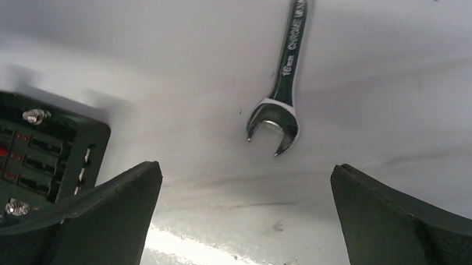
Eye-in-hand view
Question: At which pixel can you see a wrench, and how far away, in mm? Not visible? Then just say "None".
Answer: column 289, row 45, 189 mm

